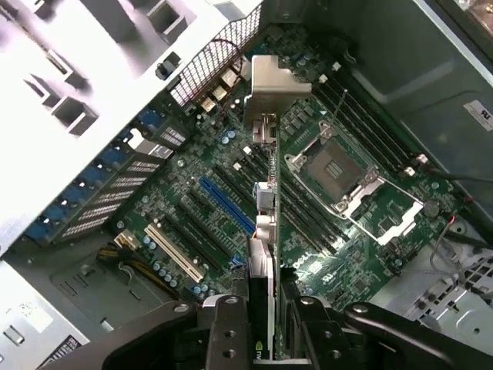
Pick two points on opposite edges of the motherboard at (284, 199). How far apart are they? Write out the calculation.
Physical span ≈ 30.7 cm
Edge pixels: (191, 293), (378, 106)
Span in pixels = √((378 - 191)² + (293 - 106)²) = 264 px
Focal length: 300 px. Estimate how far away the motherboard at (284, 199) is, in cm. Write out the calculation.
Distance = focal length · physical span / span in pixels = 300 · 30.7 / 264 = 34.9 cm
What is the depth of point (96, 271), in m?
0.279
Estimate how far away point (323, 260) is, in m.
0.356
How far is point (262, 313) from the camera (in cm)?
13.2
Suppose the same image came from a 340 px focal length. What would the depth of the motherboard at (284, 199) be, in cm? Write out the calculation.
Distance = focal length · physical span / span in pixels = 340 · 30.7 / 264 = 39.5 cm
